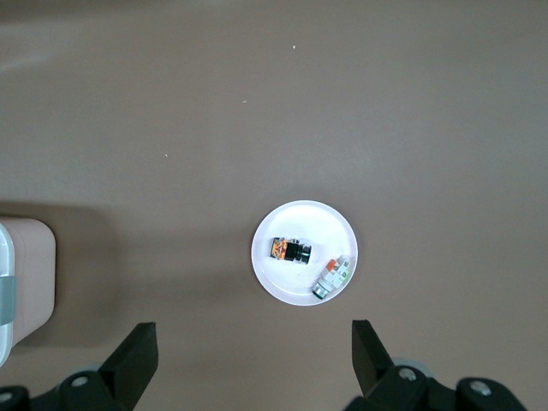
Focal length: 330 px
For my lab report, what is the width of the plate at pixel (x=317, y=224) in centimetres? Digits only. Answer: 18.5
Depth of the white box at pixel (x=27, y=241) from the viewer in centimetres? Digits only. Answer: 50.6
